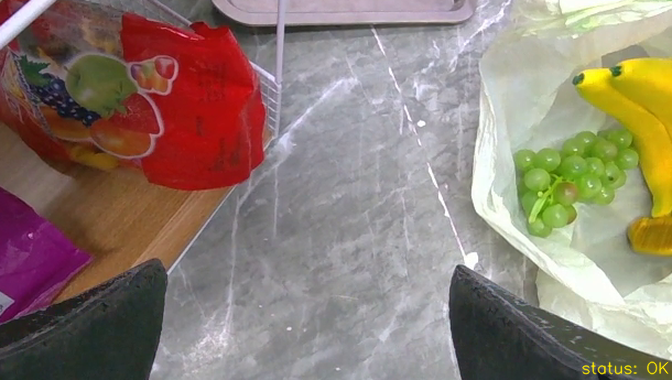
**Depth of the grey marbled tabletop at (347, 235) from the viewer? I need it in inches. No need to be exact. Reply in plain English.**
The grey marbled tabletop at (347, 235) sits about 15 inches away.

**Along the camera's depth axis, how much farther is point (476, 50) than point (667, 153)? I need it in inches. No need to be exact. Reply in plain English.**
It's 3 inches farther away.

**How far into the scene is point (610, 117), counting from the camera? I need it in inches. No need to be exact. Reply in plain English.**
16 inches or so.

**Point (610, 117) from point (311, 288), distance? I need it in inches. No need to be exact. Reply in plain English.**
Close to 11 inches.

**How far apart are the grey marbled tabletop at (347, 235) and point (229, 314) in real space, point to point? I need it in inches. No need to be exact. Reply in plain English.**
My estimate is 4 inches.

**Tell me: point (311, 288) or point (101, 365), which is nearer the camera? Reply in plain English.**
It's point (101, 365).

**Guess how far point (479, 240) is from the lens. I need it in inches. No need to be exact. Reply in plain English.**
It's about 15 inches away.

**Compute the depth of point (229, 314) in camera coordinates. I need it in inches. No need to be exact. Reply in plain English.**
Looks like 13 inches.

